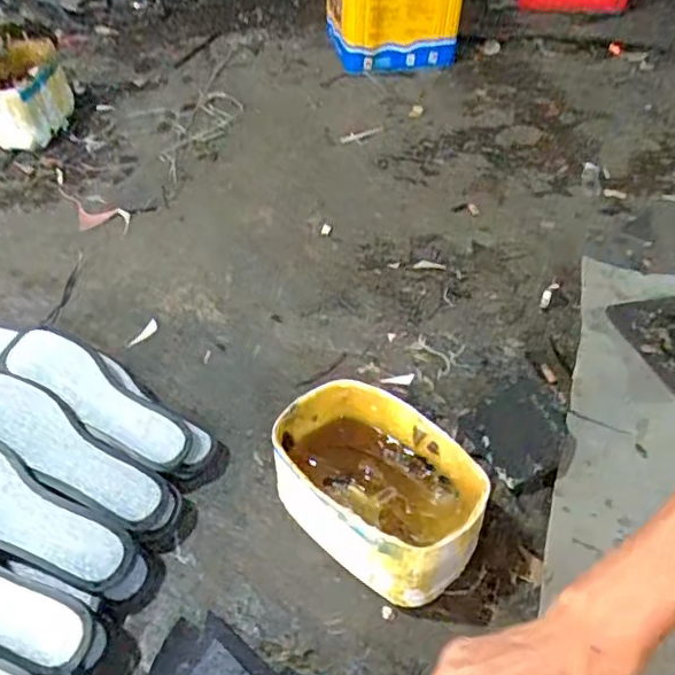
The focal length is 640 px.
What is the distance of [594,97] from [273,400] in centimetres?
100.7

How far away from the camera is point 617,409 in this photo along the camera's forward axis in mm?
704

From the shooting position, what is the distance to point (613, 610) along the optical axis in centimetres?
37.2

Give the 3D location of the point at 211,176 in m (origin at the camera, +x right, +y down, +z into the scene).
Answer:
(-0.215, -0.269, 1.120)

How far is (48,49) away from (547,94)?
0.961 metres

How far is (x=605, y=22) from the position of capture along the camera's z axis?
1.418 meters

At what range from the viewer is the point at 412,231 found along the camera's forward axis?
3.276ft

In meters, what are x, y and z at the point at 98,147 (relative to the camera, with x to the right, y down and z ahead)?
(-0.442, -0.345, 1.213)

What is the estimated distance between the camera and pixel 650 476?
0.658 metres

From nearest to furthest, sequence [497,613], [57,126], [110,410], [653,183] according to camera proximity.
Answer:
[497,613]
[110,410]
[653,183]
[57,126]

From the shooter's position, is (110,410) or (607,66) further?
(607,66)

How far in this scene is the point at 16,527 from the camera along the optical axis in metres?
0.550

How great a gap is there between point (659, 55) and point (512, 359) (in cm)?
92.8

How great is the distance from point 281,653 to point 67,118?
41.94 inches

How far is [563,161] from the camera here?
1.135 meters

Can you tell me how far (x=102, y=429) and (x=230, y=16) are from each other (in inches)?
51.27

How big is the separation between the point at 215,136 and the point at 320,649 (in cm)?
95.2

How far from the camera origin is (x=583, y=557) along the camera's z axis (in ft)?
1.917

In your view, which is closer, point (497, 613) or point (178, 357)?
point (497, 613)

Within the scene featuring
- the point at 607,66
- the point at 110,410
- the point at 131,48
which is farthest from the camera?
the point at 131,48

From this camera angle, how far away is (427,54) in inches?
54.00

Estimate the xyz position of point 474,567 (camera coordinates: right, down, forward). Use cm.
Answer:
(12.9, 21.8, 59.3)

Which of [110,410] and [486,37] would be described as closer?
[110,410]
